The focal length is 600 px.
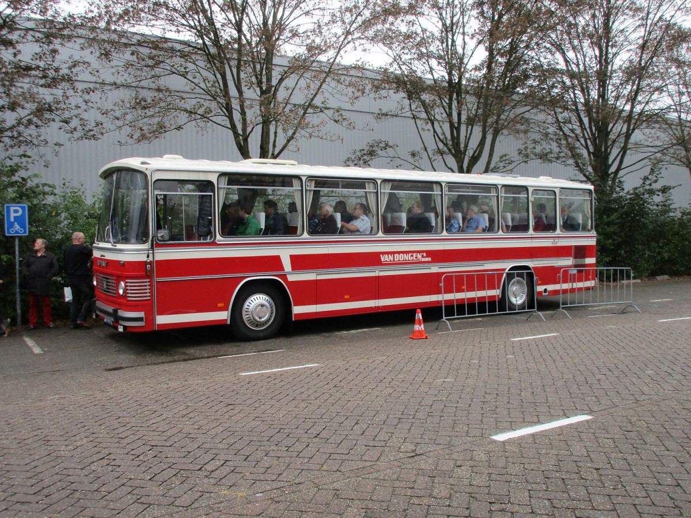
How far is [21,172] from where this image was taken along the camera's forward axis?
52.0 feet

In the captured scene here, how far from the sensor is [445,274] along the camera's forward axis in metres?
12.5

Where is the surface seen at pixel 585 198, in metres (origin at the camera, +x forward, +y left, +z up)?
(15.46, -6.13, 1.54)

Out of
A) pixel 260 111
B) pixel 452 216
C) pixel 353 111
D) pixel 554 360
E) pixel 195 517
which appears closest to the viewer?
pixel 195 517

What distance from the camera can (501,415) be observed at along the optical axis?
5.60 metres

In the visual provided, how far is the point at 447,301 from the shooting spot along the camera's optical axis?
12.8 meters

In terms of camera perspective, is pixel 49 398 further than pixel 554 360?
No

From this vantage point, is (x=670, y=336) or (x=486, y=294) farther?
(x=486, y=294)

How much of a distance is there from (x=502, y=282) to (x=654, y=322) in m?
3.16

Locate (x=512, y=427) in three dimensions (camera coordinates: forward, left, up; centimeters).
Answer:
(526, -145, -146)

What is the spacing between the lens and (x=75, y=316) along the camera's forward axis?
11.9 metres

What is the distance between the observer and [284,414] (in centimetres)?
566

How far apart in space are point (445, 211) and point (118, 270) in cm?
667

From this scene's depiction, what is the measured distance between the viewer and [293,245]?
1067 cm

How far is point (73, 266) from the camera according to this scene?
11.7 meters

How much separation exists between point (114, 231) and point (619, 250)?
19685mm

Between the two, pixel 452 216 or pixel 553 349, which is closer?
pixel 553 349

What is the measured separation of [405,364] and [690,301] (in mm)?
12254

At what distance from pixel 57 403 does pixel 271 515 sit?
3686 millimetres

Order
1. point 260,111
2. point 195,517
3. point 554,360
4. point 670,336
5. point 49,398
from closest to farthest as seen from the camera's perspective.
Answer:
1. point 195,517
2. point 49,398
3. point 554,360
4. point 670,336
5. point 260,111

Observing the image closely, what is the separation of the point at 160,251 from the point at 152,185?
1.01 metres

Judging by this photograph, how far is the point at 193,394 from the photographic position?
21.4 ft

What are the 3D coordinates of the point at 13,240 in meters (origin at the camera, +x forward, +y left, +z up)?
(12.30, 6.76, 0.38)
